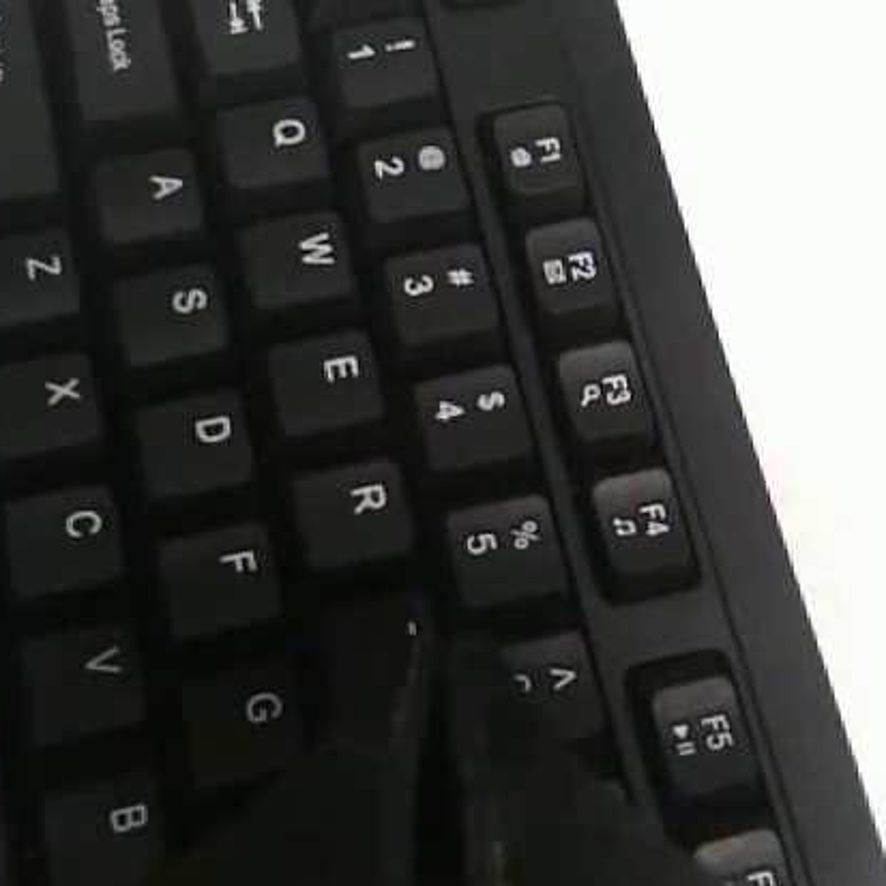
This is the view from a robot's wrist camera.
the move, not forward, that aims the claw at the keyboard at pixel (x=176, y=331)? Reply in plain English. The end effector points straight at the keyboard after shifting 35 mm to the left and 41 mm up.
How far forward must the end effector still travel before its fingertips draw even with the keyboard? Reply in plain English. For the fingertips to be even with the keyboard, the arm must advance 44 mm.
